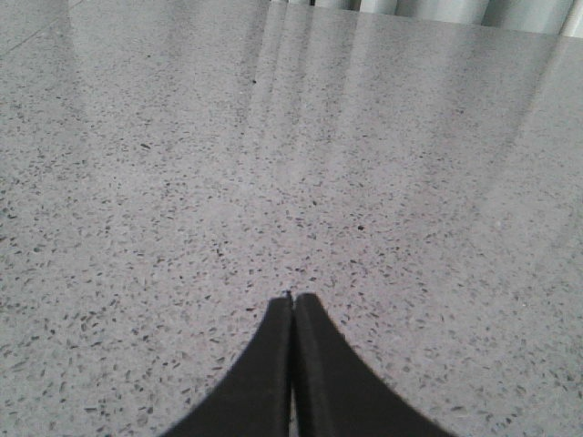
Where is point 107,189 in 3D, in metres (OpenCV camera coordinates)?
(-0.091, -0.009, 0.218)

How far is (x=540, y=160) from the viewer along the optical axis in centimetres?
29.8

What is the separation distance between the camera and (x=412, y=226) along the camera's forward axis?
22.5 centimetres

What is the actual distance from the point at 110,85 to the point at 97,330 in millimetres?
209

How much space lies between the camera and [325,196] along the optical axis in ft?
0.78

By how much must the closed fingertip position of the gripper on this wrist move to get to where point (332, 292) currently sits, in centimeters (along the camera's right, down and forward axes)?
(1.4, 0.2, 6.5)

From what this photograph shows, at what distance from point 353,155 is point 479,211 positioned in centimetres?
7.9

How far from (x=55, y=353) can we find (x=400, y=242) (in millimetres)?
148

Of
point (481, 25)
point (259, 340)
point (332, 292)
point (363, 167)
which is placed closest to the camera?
point (259, 340)

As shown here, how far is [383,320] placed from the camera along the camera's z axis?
0.573ft

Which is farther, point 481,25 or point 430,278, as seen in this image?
point 481,25

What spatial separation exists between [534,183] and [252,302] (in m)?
0.20

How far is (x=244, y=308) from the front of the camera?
0.17 m

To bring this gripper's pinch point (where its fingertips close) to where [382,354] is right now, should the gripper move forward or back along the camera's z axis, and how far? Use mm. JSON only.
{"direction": "forward", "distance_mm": 45}

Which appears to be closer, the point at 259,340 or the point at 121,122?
the point at 259,340

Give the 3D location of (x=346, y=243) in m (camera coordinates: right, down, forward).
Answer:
(0.024, 0.016, 0.208)

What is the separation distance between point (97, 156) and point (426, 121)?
222 mm

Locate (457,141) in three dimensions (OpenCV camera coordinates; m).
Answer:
(0.111, -0.046, 0.307)

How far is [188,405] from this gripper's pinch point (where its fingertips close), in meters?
0.05

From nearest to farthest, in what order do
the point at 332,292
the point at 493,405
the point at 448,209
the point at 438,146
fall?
1. the point at 493,405
2. the point at 332,292
3. the point at 448,209
4. the point at 438,146

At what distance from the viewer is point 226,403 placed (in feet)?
0.23

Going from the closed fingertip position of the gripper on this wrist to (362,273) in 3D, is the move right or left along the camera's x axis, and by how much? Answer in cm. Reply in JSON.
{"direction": "right", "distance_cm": 2.8}

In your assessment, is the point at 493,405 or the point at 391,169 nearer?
the point at 493,405

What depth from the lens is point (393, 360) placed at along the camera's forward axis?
0.527 ft

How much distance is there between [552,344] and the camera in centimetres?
17.6

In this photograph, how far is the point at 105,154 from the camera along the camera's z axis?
0.24 meters

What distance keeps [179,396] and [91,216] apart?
99mm
